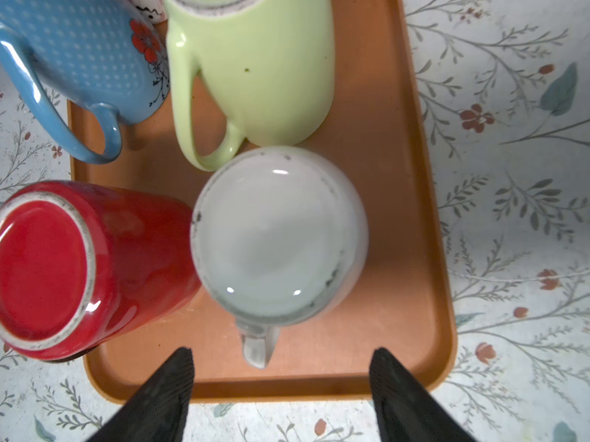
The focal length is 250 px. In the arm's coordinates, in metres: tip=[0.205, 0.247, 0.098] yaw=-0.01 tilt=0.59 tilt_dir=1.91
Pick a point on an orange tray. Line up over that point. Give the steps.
Orange tray: at (396, 311)
Spot straight below the gripper: (307, 303)
Offset right in the picture ≈ 0.060 m
Offset up in the picture ≈ -0.001 m
Picture right, in the arm's axes = (cos(yaw), sin(yaw)) = (cos(-0.01), sin(-0.01)) = (1.000, -0.010)
Picture up, in the arm's axes = (-sin(yaw), cos(yaw)) = (0.010, 1.000)
Move = offset right × picture right + offset up × picture up = 0.060 × (1.000, -0.010) + (-0.001) × (0.010, 1.000) = (0.060, -0.002) m
Goal = tip + move = (0.205, 0.247) + (0.060, -0.002) = (0.265, 0.245) m
Length of the move = √(0.060² + (-0.002)²) = 0.060 m
Lined up before moving (within 0.02 m)? 0.060 ≥ 0.02, so no
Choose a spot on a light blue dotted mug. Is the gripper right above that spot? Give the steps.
Light blue dotted mug: at (84, 45)
Spot straight below the gripper: (307, 303)
Offset right in the picture ≈ -0.122 m
Offset up in the picture ≈ 0.150 m
Picture right, in the arm's axes = (cos(yaw), sin(yaw)) = (cos(-0.01), sin(-0.01)) = (1.000, -0.010)
Picture up, in the arm's axes = (-sin(yaw), cos(yaw)) = (0.010, 1.000)
Move = offset right × picture right + offset up × picture up = -0.122 × (1.000, -0.010) + 0.150 × (0.010, 1.000) = (-0.120, 0.151) m
Goal = tip + move = (0.205, 0.247) + (-0.120, 0.151) = (0.085, 0.398) m
Length of the move = √((-0.120)² + 0.151²) = 0.193 m
Lined up (within 0.02 m)? 0.193 ≥ 0.02, so no
